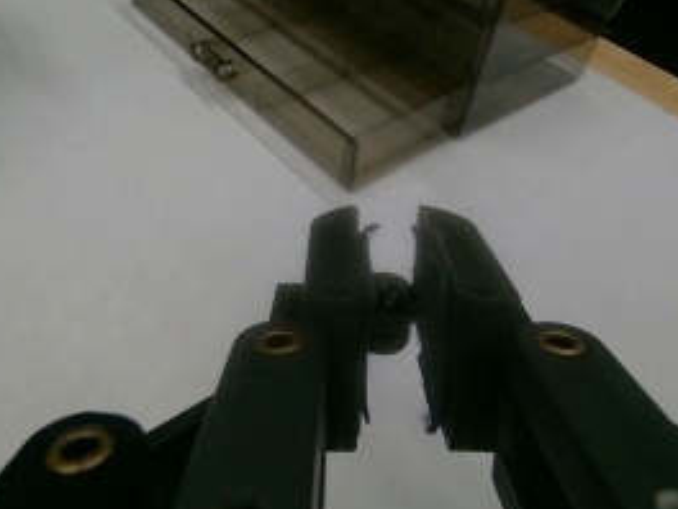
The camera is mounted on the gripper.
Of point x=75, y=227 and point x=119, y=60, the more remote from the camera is point x=119, y=60.
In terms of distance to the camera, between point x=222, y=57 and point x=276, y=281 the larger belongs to point x=222, y=57.
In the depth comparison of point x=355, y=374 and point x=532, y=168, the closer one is point x=355, y=374.
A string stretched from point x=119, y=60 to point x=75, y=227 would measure 5.4 inches.
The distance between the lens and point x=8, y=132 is 10.8 inches.
